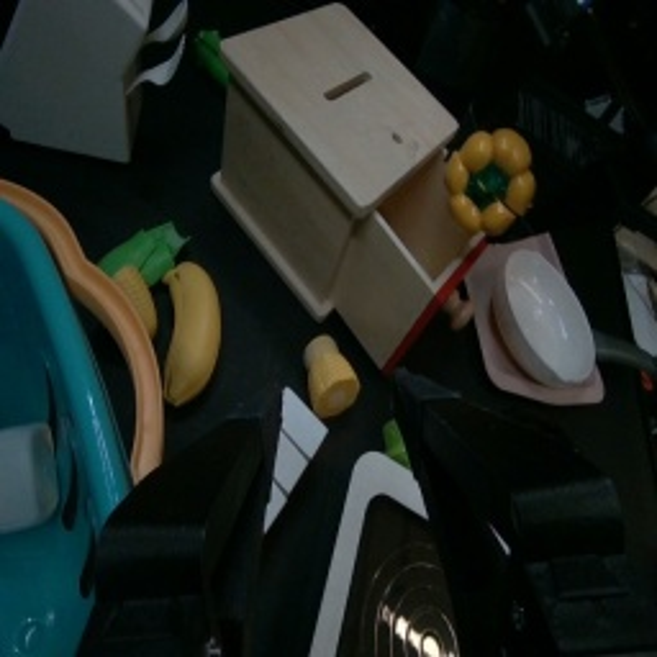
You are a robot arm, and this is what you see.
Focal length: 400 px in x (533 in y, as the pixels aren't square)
### What's the distance to the banana at (186, 334) from the camera position? I need it in centimetres. Round it.
27cm

### How much extra distance from the camera does the spot at pixel (550, 406) have compared with the spot at pixel (355, 201)? I need it in centimetres. Round it.
14cm

